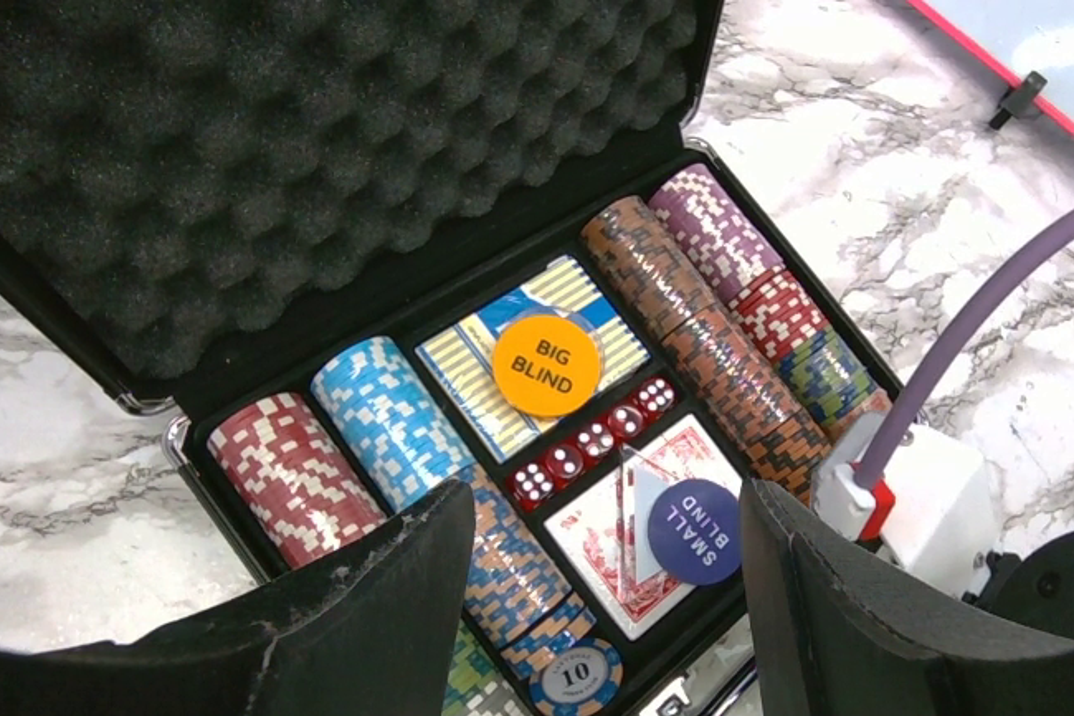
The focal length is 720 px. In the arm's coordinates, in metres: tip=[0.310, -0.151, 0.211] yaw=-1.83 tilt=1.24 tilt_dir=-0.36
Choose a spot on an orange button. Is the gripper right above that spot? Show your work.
Orange button: pixel (547, 362)
Where the gripper would land: (519, 577)
Offset right in the picture ≈ 0.009 m
Offset up in the picture ≈ 0.095 m
Picture right, in the arm's axes = (cos(yaw), sin(yaw)) = (cos(-1.83), sin(-1.83)) = (-0.256, -0.967)
Picture up, in the arm's axes = (-sin(yaw), cos(yaw)) = (0.967, -0.256)
Move = offset right × picture right + offset up × picture up = 0.009 × (-0.256, -0.967) + 0.095 × (0.967, -0.256) = (0.090, -0.033) m
New position = tip + move = (0.310, -0.151) + (0.090, -0.033) = (0.400, -0.184) m
Distance to move = √(0.090² + (-0.033)²) = 0.096 m
Lined up (within 0.02 m)? 0.096 ≥ 0.02, so no
